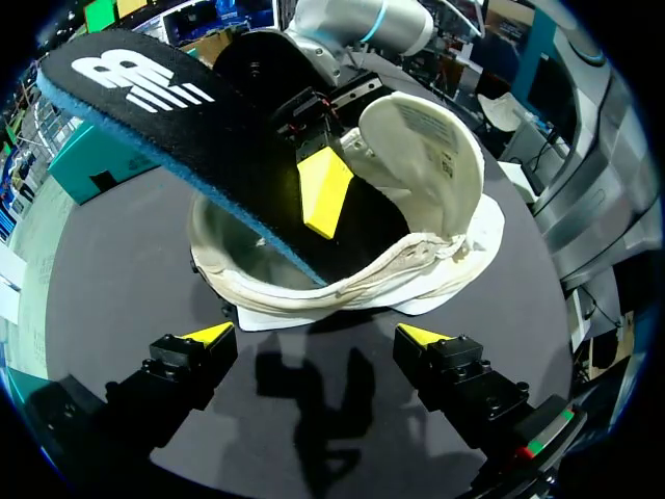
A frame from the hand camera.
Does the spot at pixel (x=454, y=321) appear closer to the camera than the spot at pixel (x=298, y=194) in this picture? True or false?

False

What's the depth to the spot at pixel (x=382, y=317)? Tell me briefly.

Maybe 7.3 inches.

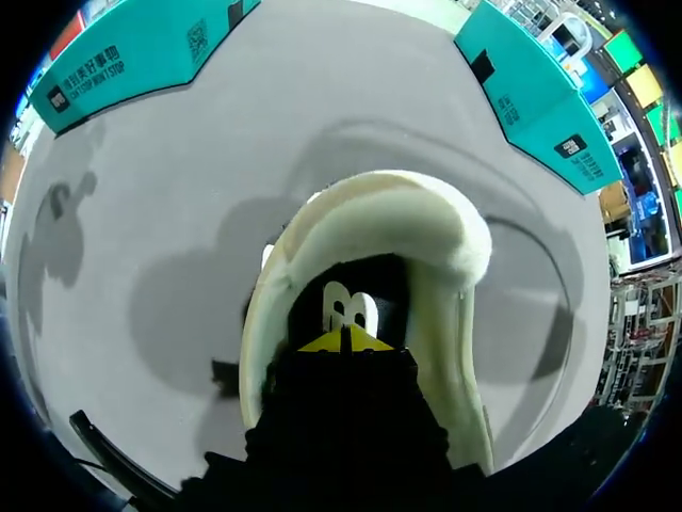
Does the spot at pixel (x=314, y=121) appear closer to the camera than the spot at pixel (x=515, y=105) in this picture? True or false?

True

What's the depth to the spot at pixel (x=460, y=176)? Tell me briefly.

Maybe 7.6 inches.

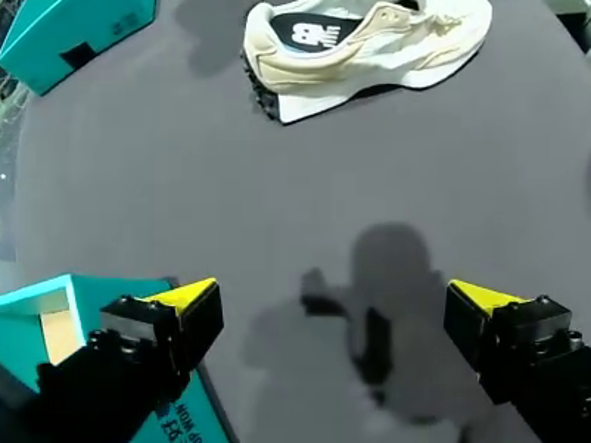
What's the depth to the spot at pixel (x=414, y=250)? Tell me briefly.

Maybe 10.8 inches.

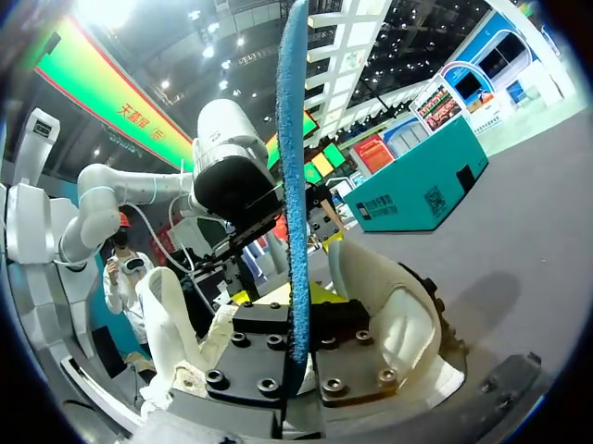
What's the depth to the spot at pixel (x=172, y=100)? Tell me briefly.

Maybe 162.9 inches.

